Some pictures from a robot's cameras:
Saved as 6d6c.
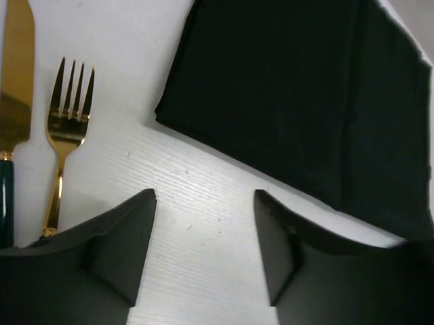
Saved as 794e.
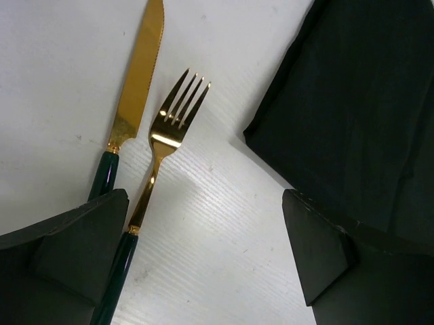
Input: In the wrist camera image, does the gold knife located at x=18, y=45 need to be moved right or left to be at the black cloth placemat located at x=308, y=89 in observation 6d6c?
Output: right
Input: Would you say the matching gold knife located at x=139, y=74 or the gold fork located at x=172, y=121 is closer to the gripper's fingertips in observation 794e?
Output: gold fork
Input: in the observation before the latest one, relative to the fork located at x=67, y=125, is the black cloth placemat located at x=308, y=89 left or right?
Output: right
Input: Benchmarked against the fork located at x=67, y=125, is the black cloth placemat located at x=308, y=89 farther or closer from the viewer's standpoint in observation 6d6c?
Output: farther
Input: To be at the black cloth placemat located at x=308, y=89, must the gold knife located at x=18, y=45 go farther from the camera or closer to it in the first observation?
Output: farther
